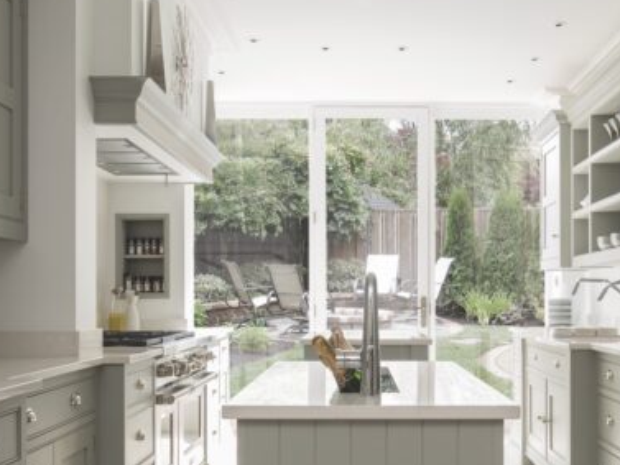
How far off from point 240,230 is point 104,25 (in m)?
3.12

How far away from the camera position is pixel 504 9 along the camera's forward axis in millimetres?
4411

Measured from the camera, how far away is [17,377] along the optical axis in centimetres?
231

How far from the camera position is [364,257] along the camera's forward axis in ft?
21.1

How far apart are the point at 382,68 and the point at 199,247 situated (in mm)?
2145

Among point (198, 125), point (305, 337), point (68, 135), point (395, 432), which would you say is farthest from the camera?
point (305, 337)

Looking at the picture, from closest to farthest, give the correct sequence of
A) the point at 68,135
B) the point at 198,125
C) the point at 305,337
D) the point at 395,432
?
the point at 395,432 < the point at 68,135 < the point at 198,125 < the point at 305,337

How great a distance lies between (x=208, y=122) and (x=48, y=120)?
1920mm

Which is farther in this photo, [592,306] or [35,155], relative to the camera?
[592,306]

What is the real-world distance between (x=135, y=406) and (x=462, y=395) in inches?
66.9

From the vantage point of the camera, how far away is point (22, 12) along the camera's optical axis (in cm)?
316

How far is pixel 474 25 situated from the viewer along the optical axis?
469 cm

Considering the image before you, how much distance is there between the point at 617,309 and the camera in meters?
5.12

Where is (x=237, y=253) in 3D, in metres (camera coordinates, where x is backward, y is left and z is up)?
(-6.43, 0.61, -0.19)

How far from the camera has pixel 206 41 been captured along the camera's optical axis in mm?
4912

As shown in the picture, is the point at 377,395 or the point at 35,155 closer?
the point at 377,395

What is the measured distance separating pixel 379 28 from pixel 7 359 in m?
2.95

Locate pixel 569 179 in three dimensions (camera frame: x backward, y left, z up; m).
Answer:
(-5.35, -1.89, 0.38)

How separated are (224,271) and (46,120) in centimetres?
335

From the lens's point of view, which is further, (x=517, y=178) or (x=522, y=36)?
(x=517, y=178)

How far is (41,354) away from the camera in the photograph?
10.1 feet

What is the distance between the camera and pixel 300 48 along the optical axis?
5148 millimetres

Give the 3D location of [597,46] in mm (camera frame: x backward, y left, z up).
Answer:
(-4977, -1919, 1231)
